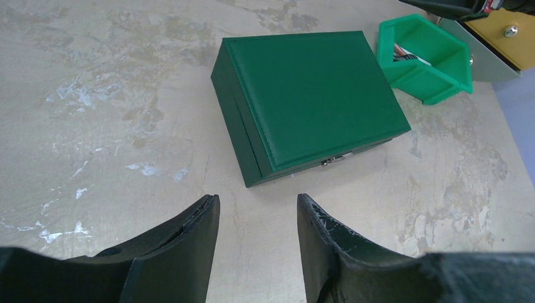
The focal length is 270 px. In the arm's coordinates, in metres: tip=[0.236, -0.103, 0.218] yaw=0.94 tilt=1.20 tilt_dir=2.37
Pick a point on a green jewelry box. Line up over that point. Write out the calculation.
Green jewelry box: at (311, 108)
Spot straight below the gripper: (203, 227)
Offset right in the image ~ 0.105 m
Offset up in the image ~ 0.138 m
Image right, in the arm's axes = (cos(yaw), sin(yaw)) = (cos(0.94), sin(0.94)) = (0.590, 0.808)
Image up, in the arm's axes = (-sin(yaw), cos(yaw)) = (-0.808, 0.590)
Move = offset right * image right + offset up * image up = 0.105 * (0.590, 0.808) + 0.138 * (-0.808, 0.590) = (-0.050, 0.166) m
Target = tip + move = (0.236, -0.103) + (-0.050, 0.166) = (0.186, 0.063) m
Distance to move = sqrt((-0.050)**2 + 0.166**2) = 0.173 m
Lined up to begin with (within 0.02 m)? 0.173 >= 0.02, so no
